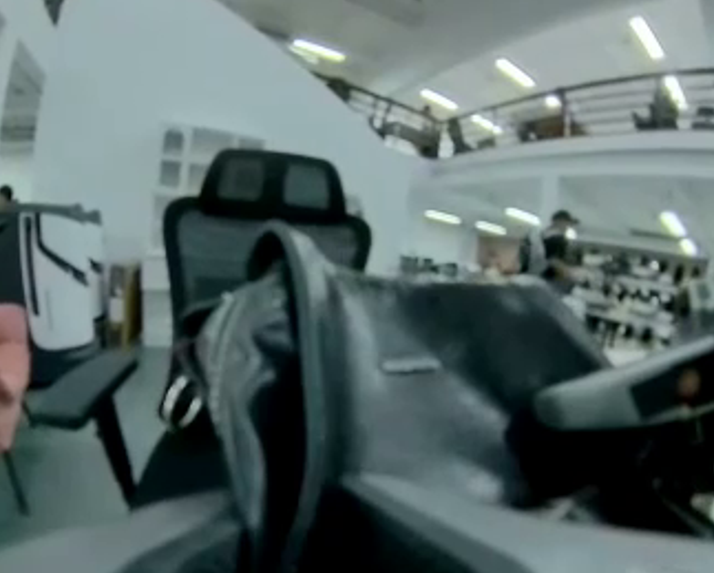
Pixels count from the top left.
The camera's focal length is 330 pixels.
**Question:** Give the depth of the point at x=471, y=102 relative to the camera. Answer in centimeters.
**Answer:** It's roughly 566.8 cm from the lens.

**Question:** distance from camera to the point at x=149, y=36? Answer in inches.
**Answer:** Roughly 88.9 in.

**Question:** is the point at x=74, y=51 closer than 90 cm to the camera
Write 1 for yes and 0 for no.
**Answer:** 0

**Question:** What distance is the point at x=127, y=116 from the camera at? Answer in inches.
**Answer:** The camera is 89.5 in from the point at x=127, y=116.

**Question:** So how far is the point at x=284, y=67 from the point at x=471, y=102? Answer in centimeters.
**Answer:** ~404.2 cm

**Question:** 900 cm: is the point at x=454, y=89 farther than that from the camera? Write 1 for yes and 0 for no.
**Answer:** 0

